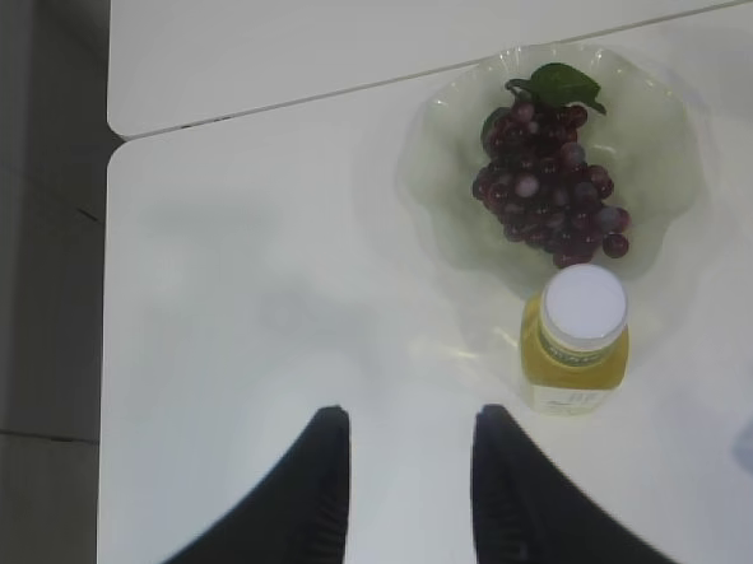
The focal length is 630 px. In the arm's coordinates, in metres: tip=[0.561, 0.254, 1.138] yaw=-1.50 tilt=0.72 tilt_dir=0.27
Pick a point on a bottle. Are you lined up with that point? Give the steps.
Bottle: pixel (573, 343)
Going straight down, the gripper lands at: (486, 489)
Gap right in the picture ≈ 0.052 m
Gap up in the picture ≈ 0.063 m
Picture right, in the arm's axes = (cos(yaw), sin(yaw)) = (cos(-1.50), sin(-1.50)) = (0.071, -0.997)
Picture up, in the arm's axes = (-sin(yaw), cos(yaw)) = (0.997, 0.071)
Move = gap right * picture right + gap up * picture up = 0.052 * (0.071, -0.997) + 0.063 * (0.997, 0.071) = (0.067, -0.047) m
Goal = tip + move = (0.561, 0.254) + (0.067, -0.047) = (0.628, 0.207) m
Length of the move = sqrt(0.067^2 + (-0.047)^2) = 0.082 m
Lined up (within 0.02 m)? 0.082 >= 0.02, so no
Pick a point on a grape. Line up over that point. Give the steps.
Grape: pixel (617, 245)
Going straight down, the gripper lands at: (486, 489)
Gap right in the picture ≈ 0.104 m
Gap up in the picture ≈ 0.172 m
Picture right, in the arm's axes = (cos(yaw), sin(yaw)) = (cos(-1.50), sin(-1.50)) = (0.071, -0.997)
Picture up, in the arm's axes = (-sin(yaw), cos(yaw)) = (0.997, 0.071)
Move = gap right * picture right + gap up * picture up = 0.104 * (0.071, -0.997) + 0.172 * (0.997, 0.071) = (0.179, -0.091) m
Goal = tip + move = (0.561, 0.254) + (0.179, -0.091) = (0.740, 0.163) m
Length of the move = sqrt(0.179^2 + (-0.091)^2) = 0.201 m
Lined up already (within 0.02 m)? 0.201 >= 0.02, so no
